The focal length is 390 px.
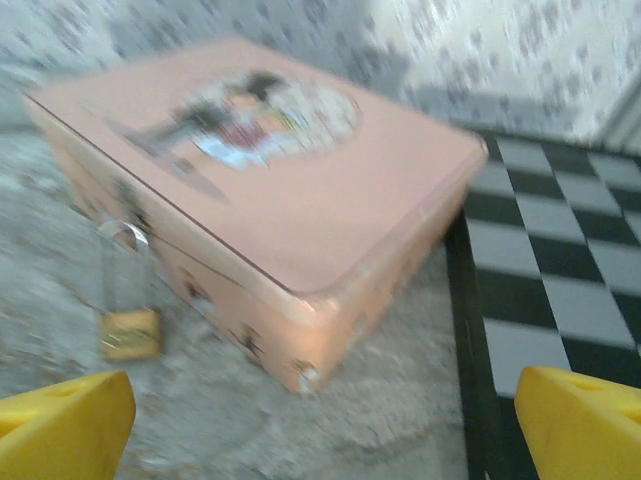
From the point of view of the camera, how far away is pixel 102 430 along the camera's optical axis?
0.083 meters

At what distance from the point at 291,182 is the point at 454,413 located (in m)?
0.151

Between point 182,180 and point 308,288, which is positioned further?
point 182,180

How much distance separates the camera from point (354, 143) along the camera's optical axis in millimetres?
231

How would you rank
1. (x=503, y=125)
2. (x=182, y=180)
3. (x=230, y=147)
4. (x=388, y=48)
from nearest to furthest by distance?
(x=182, y=180), (x=230, y=147), (x=388, y=48), (x=503, y=125)

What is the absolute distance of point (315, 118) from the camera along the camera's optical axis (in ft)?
0.815

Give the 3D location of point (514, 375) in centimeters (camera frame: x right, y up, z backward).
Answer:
(9.1, -6.4, -18.4)

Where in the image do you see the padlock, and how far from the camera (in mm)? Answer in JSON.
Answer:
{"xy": [128, 325], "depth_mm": 206}

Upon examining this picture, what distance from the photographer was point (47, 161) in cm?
32.8

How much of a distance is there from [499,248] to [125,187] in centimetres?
21.9

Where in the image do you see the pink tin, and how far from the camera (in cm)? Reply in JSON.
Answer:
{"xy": [300, 190], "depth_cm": 19.6}

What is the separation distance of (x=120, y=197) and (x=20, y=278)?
10.0cm

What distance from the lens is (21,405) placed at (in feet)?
0.242

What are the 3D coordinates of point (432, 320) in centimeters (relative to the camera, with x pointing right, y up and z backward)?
(7.1, -5.1, -25.1)

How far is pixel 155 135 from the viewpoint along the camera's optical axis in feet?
0.721

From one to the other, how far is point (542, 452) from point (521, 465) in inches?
3.53

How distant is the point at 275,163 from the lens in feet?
0.690

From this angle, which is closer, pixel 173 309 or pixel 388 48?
pixel 173 309

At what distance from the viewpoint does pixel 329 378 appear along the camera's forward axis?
217mm
